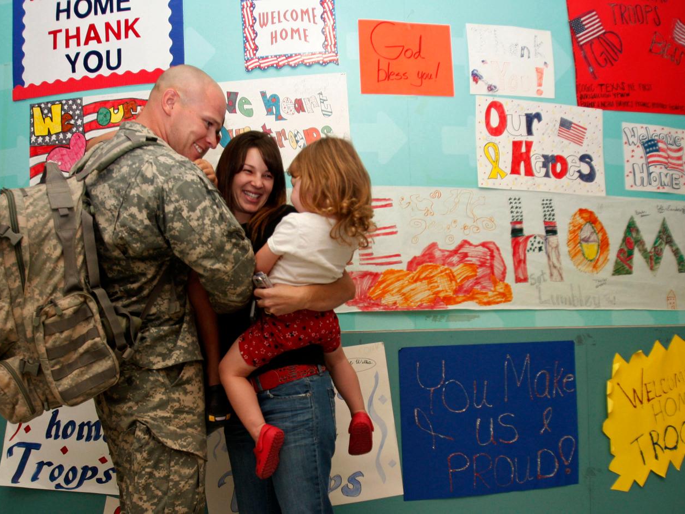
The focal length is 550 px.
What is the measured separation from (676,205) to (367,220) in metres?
1.81

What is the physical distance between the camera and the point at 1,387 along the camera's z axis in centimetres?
121

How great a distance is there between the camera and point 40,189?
4.28 ft

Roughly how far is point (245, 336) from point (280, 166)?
61 cm

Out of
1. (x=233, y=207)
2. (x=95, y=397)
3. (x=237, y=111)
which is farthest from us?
(x=237, y=111)

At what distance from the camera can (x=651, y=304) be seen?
2475 millimetres

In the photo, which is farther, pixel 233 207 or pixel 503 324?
pixel 503 324

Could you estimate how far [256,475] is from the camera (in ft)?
5.21

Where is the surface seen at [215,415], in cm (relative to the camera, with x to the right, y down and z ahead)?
(-36, 45, 154)

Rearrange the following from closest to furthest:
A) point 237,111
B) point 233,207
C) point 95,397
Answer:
point 95,397
point 233,207
point 237,111

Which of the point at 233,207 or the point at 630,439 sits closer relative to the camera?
the point at 233,207

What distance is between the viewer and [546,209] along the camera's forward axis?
2376mm

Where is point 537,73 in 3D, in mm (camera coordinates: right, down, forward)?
(847, -796, 2406)

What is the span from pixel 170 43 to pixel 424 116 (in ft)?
3.58

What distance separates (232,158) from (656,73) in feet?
6.60

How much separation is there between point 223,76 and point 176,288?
112cm

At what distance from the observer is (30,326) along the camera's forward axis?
1.23 m

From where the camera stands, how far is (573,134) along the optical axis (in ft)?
7.96

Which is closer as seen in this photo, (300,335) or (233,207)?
(300,335)

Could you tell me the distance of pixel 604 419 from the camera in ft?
7.76

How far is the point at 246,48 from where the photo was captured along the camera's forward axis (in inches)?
87.3

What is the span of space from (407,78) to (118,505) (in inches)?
81.8

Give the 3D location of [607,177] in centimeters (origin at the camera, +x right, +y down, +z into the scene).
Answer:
(117, -35, 246)
